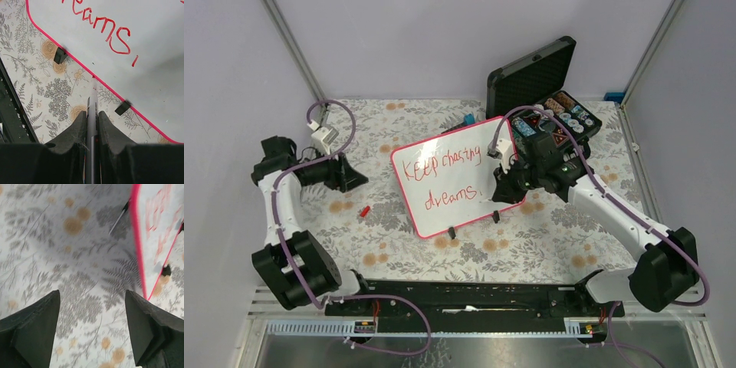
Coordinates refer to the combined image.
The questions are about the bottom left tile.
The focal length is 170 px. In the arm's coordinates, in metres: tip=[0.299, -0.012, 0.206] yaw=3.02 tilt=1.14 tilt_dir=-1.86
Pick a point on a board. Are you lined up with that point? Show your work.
Board: at (162, 219)
Where the gripper would land if lowered vertically: (59, 305)
Error right in the image ≈ 0.121 m
Error up in the image ≈ 0.122 m
Image right, in the arm's axes = (cos(yaw), sin(yaw)) = (cos(3.02), sin(3.02)) = (-0.993, 0.121)
Image up, in the arm's axes = (-sin(yaw), cos(yaw)) = (-0.121, -0.993)
Move = error right × image right + error up × image up = 0.121 × (-0.993, 0.121) + 0.122 × (-0.121, -0.993) = (-0.135, -0.107) m
Target = tip + move = (0.299, -0.012) + (-0.135, -0.107) = (0.164, -0.119) m
Distance to move = √((-0.135)² + (-0.107)²) = 0.172 m
Lined up (within 0.02 m)? 0.172 ≥ 0.02, so no
